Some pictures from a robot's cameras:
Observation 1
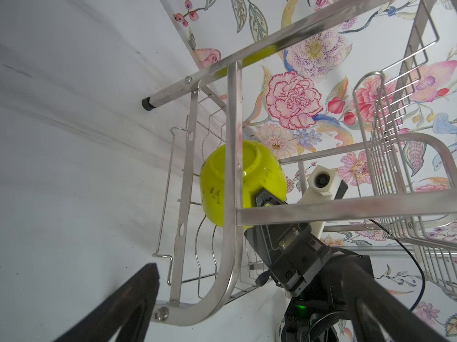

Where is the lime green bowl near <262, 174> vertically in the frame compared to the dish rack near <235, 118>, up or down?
down
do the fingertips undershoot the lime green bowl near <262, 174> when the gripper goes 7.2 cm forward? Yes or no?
yes
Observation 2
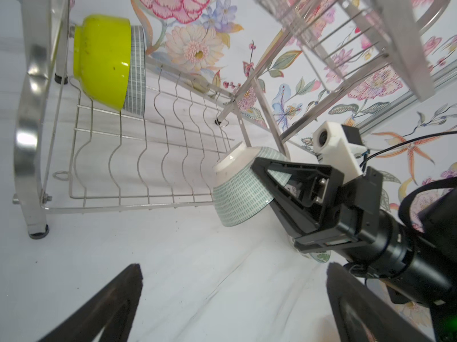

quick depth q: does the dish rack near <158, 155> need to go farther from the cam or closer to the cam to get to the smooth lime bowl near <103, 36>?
closer
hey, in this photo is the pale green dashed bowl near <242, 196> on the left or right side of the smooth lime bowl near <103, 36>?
right
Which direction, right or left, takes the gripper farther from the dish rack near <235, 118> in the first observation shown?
right
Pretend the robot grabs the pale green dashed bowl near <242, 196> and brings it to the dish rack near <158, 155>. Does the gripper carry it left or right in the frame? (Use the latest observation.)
left
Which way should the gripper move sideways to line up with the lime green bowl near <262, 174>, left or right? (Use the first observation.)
right
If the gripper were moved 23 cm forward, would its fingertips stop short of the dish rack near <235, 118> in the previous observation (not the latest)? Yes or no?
no
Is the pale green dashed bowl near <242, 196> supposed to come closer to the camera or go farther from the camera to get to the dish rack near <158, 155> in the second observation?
farther
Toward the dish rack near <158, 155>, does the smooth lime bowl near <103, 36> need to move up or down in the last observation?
down
